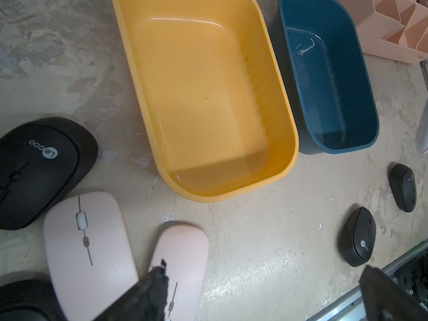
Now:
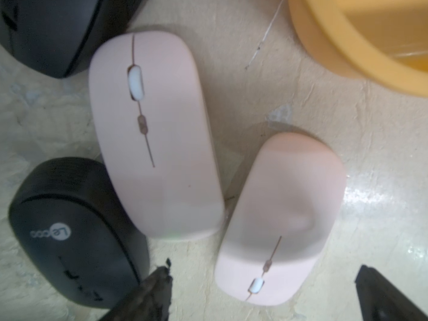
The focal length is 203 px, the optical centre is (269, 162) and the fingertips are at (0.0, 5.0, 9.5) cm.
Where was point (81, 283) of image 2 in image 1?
out of view
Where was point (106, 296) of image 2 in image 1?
out of view
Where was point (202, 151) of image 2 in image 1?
[123, 248]
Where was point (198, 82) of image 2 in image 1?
[119, 211]
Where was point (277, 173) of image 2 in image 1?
[171, 248]
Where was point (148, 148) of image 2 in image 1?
[89, 254]
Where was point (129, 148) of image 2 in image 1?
[75, 257]
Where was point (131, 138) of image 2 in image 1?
[77, 250]
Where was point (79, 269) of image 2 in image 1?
out of view
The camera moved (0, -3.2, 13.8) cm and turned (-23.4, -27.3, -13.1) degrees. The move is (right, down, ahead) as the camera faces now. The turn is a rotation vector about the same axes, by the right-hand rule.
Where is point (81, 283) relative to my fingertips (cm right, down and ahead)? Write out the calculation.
In image 1: out of view, so can't triangulate
Estimated depth ≈ 11.5 cm
Right of the camera ≈ -10.7 cm
Down from the camera ≈ 6.5 cm
From the fingertips = (right, down, depth) - fingertips = (-10.7, 6.5, 11.5) - (0.0, 5.0, 9.5) = (-10.7, 1.5, 2.0) cm
Is that point where the fingertips would close? no
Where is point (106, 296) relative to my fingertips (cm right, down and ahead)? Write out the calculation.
In image 1: out of view, so can't triangulate
Estimated depth ≈ 11.9 cm
Right of the camera ≈ -9.6 cm
Down from the camera ≈ 7.4 cm
From the fingertips = (right, down, depth) - fingertips = (-9.6, 7.4, 11.9) - (0.0, 5.0, 9.5) = (-9.6, 2.4, 2.4) cm
Is that point where the fingertips would close? no
